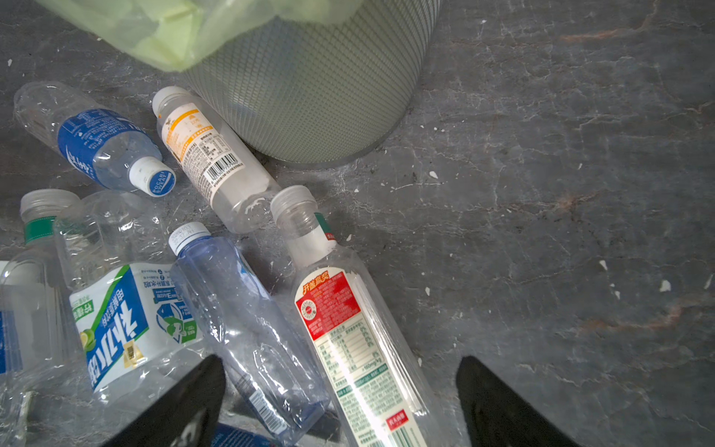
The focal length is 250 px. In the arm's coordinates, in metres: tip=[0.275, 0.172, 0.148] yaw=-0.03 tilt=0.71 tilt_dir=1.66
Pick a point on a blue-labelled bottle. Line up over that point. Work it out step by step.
Blue-labelled bottle: at (100, 142)
Spot straight below the gripper: (350, 332)
Offset right in the image ~ -0.215 m
Offset up in the image ~ 0.144 m
Image right, in the arm's axes = (cos(yaw), sin(yaw)) = (cos(-0.03), sin(-0.03)) = (1.000, -0.030)
Image up, in the arm's axes = (-sin(yaw), cos(yaw)) = (0.030, 1.000)
Move = offset right * image right + offset up * image up = -0.215 * (1.000, -0.030) + 0.144 * (0.030, 1.000) = (-0.211, 0.150) m
Goal = tip + move = (0.275, 0.172) + (-0.211, 0.150) = (0.064, 0.322) m
Length of the move = sqrt((-0.211)**2 + 0.150**2) = 0.259 m
Lined up already (within 0.02 m)? 0.259 >= 0.02, so no
